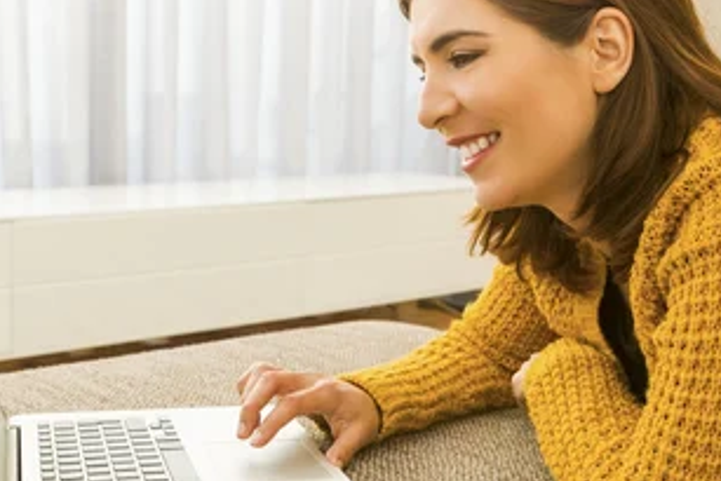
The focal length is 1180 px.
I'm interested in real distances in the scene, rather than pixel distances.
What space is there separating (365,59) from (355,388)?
280cm

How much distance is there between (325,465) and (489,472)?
0.16 metres

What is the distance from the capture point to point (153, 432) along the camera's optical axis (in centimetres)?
109

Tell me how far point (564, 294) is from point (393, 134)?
278 cm

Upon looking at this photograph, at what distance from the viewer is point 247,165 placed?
363cm

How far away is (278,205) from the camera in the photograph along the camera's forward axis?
303 centimetres

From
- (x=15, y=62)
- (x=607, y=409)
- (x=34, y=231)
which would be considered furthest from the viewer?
(x=15, y=62)

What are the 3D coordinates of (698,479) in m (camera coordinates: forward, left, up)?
(0.89, -0.25, -0.18)

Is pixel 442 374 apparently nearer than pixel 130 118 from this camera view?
Yes

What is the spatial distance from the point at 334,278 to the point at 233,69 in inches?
31.5

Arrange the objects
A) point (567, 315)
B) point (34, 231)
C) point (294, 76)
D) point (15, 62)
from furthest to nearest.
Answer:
point (294, 76)
point (15, 62)
point (34, 231)
point (567, 315)

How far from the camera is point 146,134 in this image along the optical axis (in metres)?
3.43

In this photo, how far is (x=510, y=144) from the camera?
105 centimetres

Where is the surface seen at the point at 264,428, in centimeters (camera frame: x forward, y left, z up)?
(104, 8, -16)

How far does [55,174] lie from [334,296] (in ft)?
2.73

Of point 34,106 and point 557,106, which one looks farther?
point 34,106

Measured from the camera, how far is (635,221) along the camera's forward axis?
1.05 metres

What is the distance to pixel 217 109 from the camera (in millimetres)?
3534

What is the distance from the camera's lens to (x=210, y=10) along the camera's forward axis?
349 cm

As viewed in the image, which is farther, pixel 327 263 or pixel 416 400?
pixel 327 263

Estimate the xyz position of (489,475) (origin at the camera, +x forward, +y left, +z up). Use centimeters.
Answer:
(109, -12, -21)

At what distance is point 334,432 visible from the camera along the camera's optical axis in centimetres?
116

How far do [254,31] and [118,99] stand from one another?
0.49m
